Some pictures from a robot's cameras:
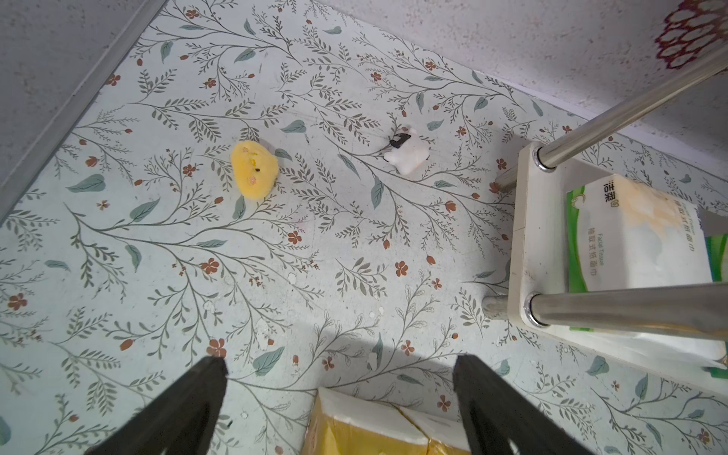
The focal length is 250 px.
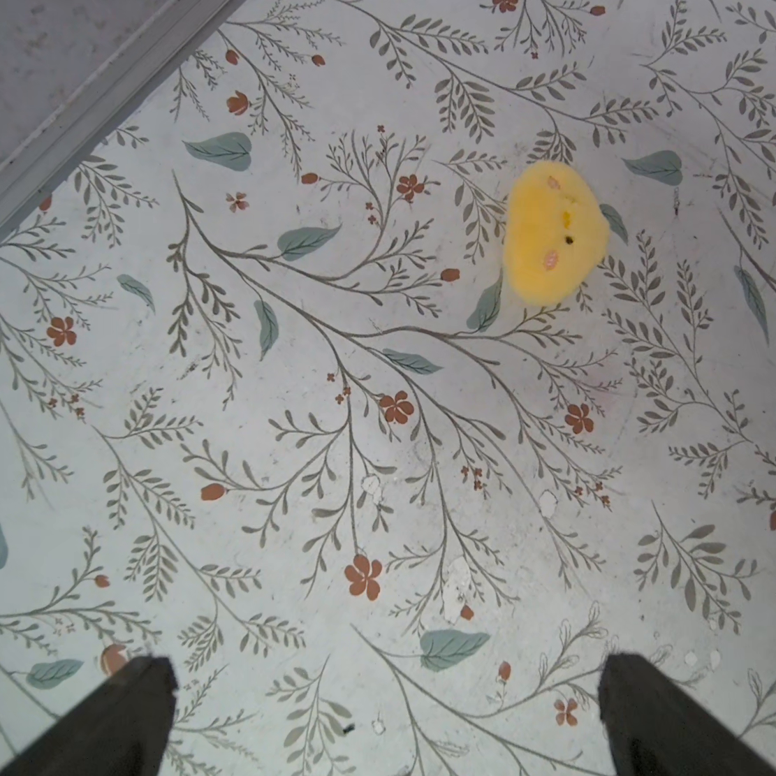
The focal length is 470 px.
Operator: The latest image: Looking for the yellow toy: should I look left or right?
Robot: right
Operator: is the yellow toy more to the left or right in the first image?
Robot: left
